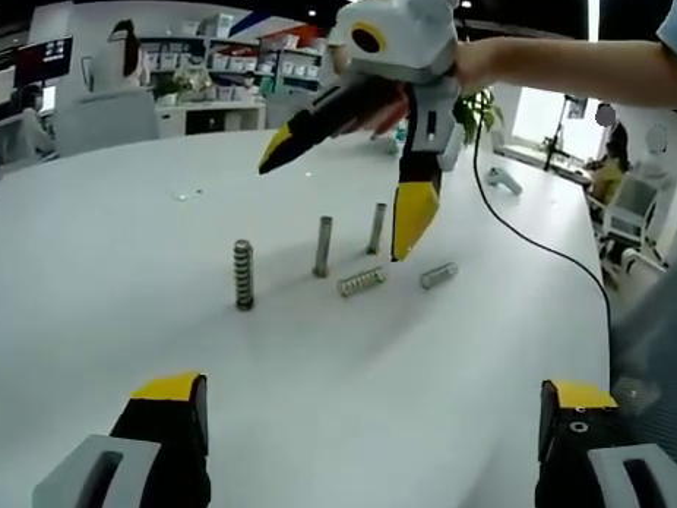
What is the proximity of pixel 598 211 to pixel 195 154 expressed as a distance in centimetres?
276.1

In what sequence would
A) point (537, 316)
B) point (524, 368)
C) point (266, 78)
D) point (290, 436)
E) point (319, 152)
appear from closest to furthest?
point (290, 436)
point (524, 368)
point (537, 316)
point (319, 152)
point (266, 78)

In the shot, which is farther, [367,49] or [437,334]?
[437,334]

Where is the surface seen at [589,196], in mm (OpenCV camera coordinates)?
(2170, -484, 2002)

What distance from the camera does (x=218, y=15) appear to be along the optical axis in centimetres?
405.6

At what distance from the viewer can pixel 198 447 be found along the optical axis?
0.07 meters

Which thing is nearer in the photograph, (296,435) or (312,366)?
(296,435)

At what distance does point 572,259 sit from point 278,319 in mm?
468

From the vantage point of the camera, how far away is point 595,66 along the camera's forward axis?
164 millimetres

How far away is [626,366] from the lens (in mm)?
194

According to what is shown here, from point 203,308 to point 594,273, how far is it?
54.0cm

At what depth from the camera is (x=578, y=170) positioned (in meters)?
2.47

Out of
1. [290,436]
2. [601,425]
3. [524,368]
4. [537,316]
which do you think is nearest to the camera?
[601,425]

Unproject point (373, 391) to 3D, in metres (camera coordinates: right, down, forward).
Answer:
(0.021, 0.090, 0.188)

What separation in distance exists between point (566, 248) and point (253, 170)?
0.64 m

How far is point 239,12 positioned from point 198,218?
241.62 inches

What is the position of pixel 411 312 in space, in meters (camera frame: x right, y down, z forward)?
(0.064, 0.053, 0.267)

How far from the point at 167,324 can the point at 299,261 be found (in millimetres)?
152

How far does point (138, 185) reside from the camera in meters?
0.47

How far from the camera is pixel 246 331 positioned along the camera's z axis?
0.22 metres

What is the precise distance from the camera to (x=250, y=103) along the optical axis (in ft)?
9.62

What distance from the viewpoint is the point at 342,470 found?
0.448ft

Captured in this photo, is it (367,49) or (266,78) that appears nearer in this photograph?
(367,49)
